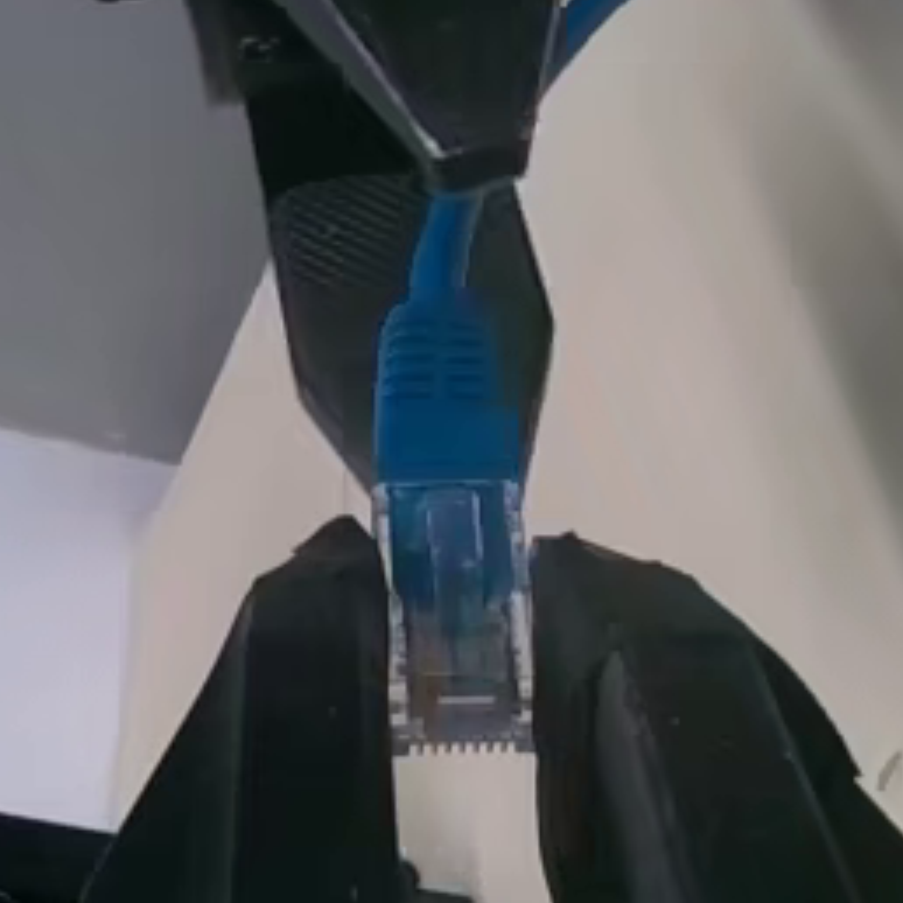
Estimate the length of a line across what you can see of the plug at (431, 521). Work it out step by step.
Physical size: about 1.0 cm
Opposite edges: (375, 523), (519, 518)
Size in pixels = sqrt((519 - 375)^2 + (523 - 518)^2) = 144 px
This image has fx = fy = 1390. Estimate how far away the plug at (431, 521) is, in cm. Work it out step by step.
Distance from the camera = focal length * physical size / size in pixels = 1390 * 1.0 / 144 = 9.7 cm
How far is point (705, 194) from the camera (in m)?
0.291
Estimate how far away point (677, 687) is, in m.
0.075
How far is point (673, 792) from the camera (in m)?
0.069
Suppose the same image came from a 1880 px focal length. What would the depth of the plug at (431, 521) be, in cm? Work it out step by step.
Distance from the camera = focal length * physical size / size in pixels = 1880 * 1.0 / 144 = 13.1 cm
